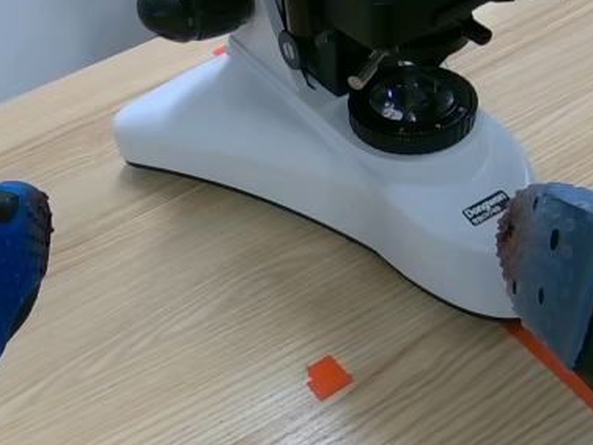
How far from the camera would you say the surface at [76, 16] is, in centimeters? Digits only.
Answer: 134.3
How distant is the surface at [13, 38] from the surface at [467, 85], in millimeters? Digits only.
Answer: 1199
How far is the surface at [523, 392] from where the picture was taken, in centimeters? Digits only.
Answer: 29.8
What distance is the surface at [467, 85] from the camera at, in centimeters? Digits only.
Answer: 32.7
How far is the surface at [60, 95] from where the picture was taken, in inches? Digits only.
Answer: 20.4
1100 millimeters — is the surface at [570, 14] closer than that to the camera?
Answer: Yes.
